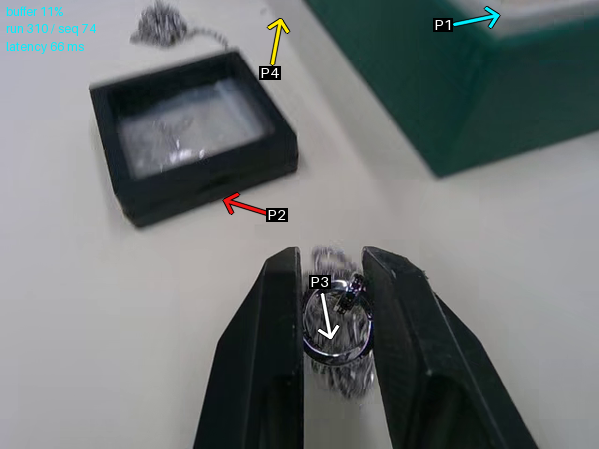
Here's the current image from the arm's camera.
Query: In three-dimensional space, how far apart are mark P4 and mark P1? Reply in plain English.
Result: Looks like 0.149 metres.
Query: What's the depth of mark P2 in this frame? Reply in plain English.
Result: The camera is 0.147 metres from mark P2.
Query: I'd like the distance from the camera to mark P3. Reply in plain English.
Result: Mark P3 sits about 0.093 metres away.
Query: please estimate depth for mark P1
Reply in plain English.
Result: I'd say 0.110 metres.
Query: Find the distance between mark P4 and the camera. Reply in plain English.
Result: 0.225 metres, roughly.
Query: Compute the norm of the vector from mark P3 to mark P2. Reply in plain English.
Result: Somewhere around 0.075 metres.
